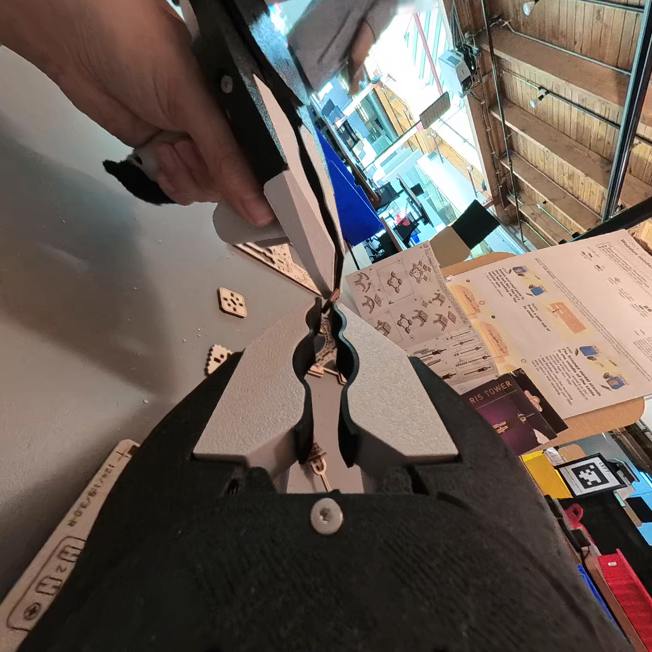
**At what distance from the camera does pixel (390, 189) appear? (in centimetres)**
423.4 centimetres

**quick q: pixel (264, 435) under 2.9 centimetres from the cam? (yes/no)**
no

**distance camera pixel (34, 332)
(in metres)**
0.125 metres

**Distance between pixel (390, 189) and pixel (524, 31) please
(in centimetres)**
268.4 centimetres

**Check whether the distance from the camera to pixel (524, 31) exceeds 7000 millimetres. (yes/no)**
no

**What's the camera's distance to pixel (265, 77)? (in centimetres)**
12.9 centimetres

